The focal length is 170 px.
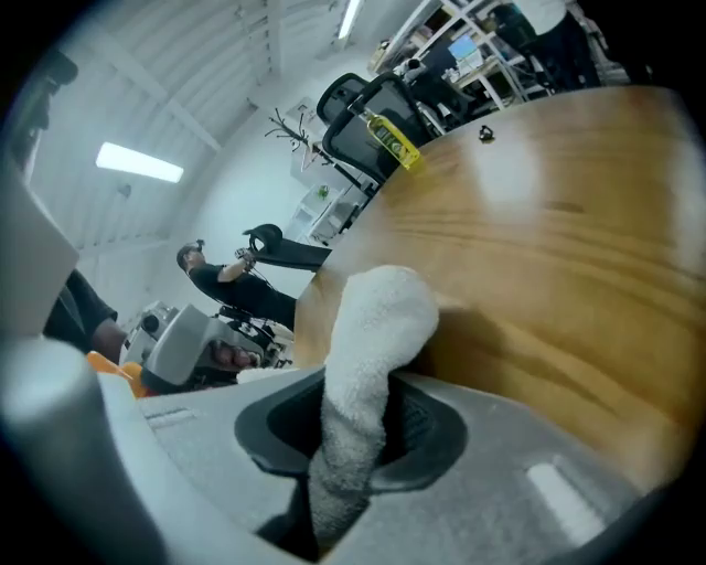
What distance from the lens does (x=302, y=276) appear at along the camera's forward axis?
2.52m

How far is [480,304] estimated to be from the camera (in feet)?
0.32

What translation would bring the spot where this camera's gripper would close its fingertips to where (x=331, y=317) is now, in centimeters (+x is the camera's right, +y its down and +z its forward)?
(-3.2, 0.3, 16.4)

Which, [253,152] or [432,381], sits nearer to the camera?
[432,381]

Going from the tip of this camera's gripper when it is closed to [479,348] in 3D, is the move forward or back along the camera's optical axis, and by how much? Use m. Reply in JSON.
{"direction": "back", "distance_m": 0.023}

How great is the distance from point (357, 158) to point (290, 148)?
2.10 metres

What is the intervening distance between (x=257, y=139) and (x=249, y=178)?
634 mm

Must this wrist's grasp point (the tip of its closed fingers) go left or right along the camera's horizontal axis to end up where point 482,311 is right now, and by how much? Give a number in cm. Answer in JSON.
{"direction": "right", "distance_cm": 9.2}

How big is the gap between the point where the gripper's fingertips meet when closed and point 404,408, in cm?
5.0

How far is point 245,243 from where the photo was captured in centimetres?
233.3

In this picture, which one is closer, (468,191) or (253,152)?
(468,191)

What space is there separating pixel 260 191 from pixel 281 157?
607 millimetres

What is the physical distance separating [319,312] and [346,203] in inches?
78.91

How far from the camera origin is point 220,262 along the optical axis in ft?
7.59

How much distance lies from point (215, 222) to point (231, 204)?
391mm

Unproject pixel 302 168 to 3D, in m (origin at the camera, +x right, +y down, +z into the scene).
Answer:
(-0.487, -1.077, 1.336)

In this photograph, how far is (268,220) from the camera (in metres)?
2.30

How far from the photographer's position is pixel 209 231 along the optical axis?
2121 mm

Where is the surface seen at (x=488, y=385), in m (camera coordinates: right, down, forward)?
(0.073, 0.056, 0.068)

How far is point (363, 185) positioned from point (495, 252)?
1.21 meters

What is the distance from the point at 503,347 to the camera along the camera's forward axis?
0.238 feet

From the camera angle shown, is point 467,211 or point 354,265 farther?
point 354,265

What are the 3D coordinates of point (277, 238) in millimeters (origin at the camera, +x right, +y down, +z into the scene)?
(-433, -249, 864)

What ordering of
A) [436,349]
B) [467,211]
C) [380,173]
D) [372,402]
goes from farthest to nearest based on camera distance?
[380,173] → [467,211] → [436,349] → [372,402]

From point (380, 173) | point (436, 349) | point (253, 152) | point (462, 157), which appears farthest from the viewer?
point (253, 152)

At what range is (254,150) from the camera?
189.3 centimetres

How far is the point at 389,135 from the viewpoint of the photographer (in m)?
0.32
